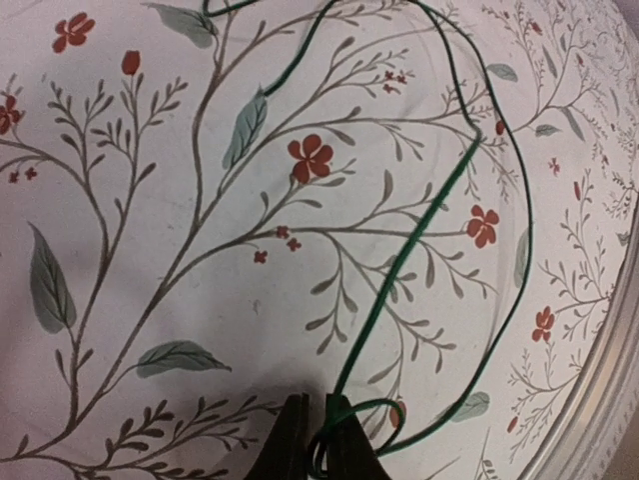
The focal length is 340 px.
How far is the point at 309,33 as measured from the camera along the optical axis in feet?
0.35

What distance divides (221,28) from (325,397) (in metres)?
0.12

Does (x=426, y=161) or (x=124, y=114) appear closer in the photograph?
(x=124, y=114)

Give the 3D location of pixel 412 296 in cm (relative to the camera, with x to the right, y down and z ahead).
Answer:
(3.3, 2.1, 11.1)

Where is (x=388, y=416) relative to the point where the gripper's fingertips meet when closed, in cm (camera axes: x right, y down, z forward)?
(2.5, 1.1, 1.1)

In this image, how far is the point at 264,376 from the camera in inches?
3.67

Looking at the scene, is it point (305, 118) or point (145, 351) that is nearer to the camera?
point (145, 351)

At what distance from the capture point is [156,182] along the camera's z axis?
8.8 centimetres

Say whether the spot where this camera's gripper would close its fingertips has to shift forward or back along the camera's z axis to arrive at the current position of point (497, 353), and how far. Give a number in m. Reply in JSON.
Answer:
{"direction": "forward", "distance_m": 0.028}

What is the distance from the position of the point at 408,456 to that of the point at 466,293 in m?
0.07

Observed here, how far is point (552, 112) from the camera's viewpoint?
15.1cm

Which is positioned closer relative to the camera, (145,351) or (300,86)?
(145,351)

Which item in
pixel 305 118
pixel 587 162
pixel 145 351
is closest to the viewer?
pixel 145 351

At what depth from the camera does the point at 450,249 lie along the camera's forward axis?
0.12 metres

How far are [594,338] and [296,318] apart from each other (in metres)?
0.18

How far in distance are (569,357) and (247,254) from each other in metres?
0.17

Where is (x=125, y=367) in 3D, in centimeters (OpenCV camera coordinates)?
(-5.4, 3.7, 8.1)

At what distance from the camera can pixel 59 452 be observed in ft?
0.23

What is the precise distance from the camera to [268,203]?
9.8 cm

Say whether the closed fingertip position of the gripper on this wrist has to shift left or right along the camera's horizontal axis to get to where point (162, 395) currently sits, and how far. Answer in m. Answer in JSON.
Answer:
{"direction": "left", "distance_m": 0.045}

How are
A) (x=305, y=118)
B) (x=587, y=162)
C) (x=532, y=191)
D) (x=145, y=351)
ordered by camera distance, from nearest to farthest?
(x=145, y=351), (x=305, y=118), (x=532, y=191), (x=587, y=162)

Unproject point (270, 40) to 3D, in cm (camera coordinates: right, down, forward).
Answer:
(-1.6, -6.6, 10.2)

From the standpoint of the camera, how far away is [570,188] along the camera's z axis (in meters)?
0.15

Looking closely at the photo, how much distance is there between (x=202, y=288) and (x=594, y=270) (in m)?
0.20

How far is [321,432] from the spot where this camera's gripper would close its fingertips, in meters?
0.01

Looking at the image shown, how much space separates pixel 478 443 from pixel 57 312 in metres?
0.16

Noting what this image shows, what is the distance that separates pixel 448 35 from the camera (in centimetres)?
12.9
